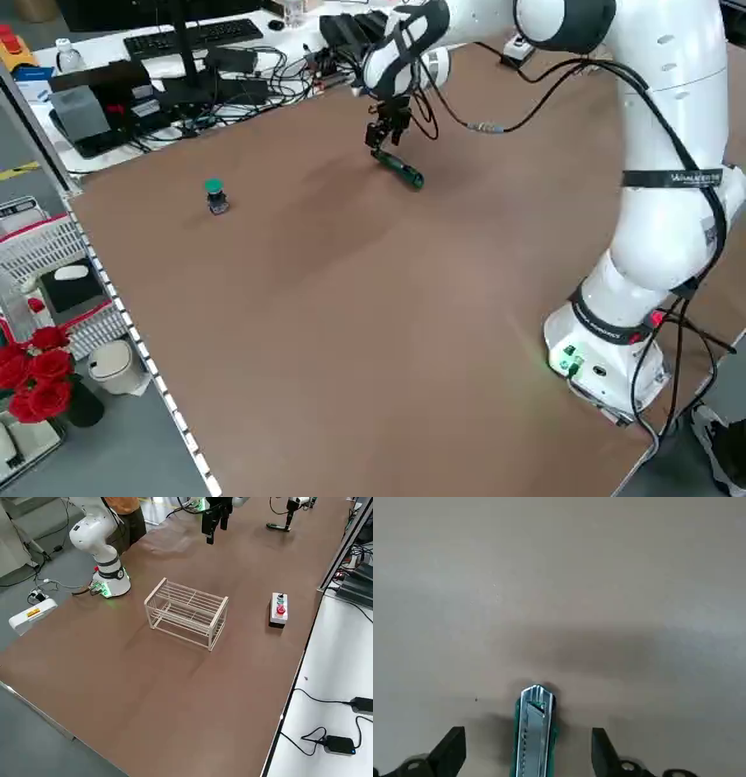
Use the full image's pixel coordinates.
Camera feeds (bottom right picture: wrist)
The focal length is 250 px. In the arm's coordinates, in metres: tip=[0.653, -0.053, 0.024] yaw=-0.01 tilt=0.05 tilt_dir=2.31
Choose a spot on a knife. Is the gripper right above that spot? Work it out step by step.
Knife: pixel (536, 743)
Going straight down, the gripper lands at: (531, 729)
Gap right in the picture ≈ 0.003 m
Gap up in the picture ≈ -0.010 m
Picture right, in the arm's axes = (cos(yaw), sin(yaw)) = (cos(-0.01), sin(-0.01)) = (1.000, -0.010)
Picture up, in the arm's axes = (-sin(yaw), cos(yaw)) = (0.010, 1.000)
Move = gap right × picture right + gap up × picture up = 0.003 × (1.000, -0.010) + (-0.010) × (0.010, 1.000) = (0.003, -0.010) m
Goal = tip + move = (0.653, -0.053) + (0.003, -0.010) = (0.656, -0.063) m
Distance to move = √(0.003² + (-0.010)²) = 0.010 m
Lined up (within 0.02 m)? 0.010 < 0.02, so yes
